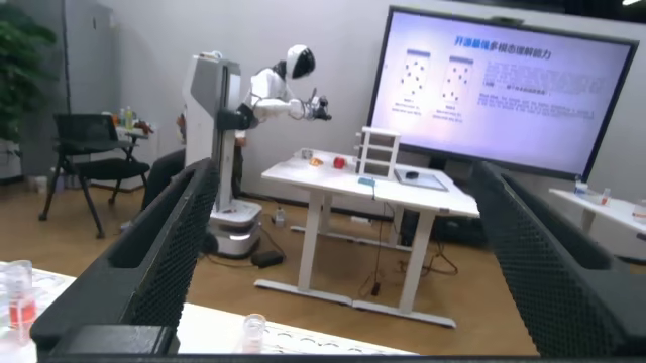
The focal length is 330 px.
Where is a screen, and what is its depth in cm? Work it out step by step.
Pixel: (505, 86)
Edges: (377, 70), (612, 111)
Size in pixels = sqrt((612 - 377)^2 + (111 - 70)^2) = 239 px
True size ≈ 192.2 cm
Depth = focal length * true size / size in pixels = 330 * 192.2 / 239 = 265.4 cm
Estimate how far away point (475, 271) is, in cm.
259.7
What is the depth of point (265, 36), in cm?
316.7
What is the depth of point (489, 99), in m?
2.743
